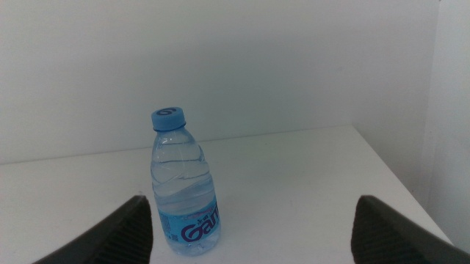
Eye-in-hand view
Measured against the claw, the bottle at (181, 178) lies left.
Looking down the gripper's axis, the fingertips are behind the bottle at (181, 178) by 20.3cm.
